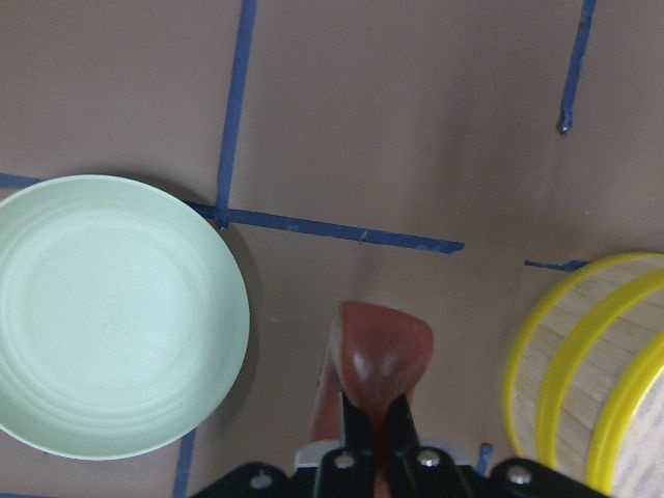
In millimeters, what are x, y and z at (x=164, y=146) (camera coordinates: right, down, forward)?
(-120, -73, 339)

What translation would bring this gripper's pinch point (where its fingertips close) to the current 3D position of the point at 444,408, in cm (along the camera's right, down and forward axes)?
(7.6, 7.0, 22.8)

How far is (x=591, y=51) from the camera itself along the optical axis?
0.36m

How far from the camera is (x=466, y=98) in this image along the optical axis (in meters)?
0.35

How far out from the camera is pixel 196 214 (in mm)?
320

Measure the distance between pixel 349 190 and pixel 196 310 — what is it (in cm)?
14.2

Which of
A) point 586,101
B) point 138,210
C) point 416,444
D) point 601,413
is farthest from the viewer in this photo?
point 586,101

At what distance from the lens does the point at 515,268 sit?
0.38 metres

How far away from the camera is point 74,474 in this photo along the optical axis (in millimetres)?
365

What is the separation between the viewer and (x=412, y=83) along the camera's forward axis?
0.35m

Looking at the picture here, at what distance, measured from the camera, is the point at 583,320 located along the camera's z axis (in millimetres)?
329

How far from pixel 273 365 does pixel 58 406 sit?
0.16 m

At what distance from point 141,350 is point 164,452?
8.5 cm

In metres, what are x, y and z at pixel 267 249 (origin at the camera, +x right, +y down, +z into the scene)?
(-0.050, -0.001, 0.356)

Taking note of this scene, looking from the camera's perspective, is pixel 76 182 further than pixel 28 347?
No

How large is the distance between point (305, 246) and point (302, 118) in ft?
0.30

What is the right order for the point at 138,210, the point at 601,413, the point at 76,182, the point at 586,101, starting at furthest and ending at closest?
the point at 586,101
the point at 138,210
the point at 76,182
the point at 601,413

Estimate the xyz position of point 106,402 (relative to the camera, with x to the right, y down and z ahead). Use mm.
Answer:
(-168, 111, 354)

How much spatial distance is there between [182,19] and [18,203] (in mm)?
164

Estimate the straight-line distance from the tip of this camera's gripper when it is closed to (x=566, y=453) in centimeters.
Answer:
19.6

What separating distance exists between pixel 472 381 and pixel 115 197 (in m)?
0.30

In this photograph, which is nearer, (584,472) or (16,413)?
(584,472)

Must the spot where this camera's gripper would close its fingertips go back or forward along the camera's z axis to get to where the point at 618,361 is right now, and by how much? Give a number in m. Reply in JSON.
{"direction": "forward", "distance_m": 0.120}

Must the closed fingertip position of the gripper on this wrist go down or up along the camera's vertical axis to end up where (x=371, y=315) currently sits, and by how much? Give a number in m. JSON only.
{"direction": "up", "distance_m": 0.035}

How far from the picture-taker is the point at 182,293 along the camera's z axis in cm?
34.8

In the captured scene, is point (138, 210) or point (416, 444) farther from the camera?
point (138, 210)

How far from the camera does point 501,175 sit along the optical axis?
36.6 centimetres
